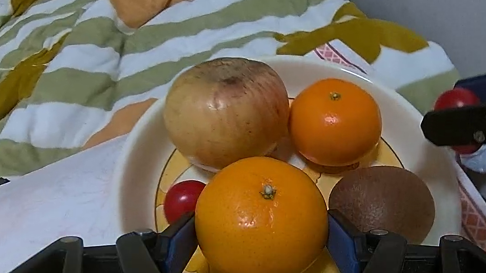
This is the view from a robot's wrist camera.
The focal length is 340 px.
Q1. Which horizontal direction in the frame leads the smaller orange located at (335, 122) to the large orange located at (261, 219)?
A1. left

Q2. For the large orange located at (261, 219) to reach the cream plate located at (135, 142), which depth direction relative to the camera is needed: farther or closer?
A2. farther

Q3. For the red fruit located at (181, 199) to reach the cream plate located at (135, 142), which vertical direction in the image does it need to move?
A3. up

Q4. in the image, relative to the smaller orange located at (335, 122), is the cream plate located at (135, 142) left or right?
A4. left

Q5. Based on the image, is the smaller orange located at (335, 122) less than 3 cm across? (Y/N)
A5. N

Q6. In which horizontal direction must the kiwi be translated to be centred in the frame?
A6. left

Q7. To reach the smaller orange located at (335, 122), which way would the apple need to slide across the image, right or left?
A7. right

